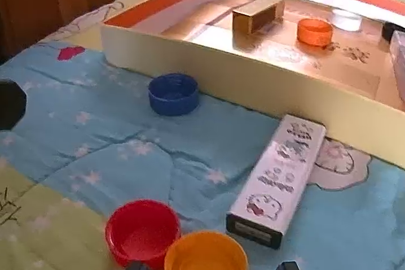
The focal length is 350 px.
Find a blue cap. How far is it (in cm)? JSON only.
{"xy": [173, 93], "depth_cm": 21.0}
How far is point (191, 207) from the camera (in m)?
0.156
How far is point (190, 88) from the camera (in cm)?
20.7
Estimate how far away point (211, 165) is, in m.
0.173
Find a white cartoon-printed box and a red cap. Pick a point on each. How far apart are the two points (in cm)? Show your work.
White cartoon-printed box: pixel (275, 180), depth ≈ 15.4 cm
Red cap: pixel (141, 230), depth ≈ 14.1 cm
Offset across the image ≈ 6.1 cm
Depth offset = 15.4 - 14.1 = 1.3 cm
Straight-line distance = √(offset across the image² + depth offset²) = √(6.1² + 1.3²) = 6.2 cm
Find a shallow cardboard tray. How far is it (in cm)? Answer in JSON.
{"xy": [278, 87], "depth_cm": 18.4}
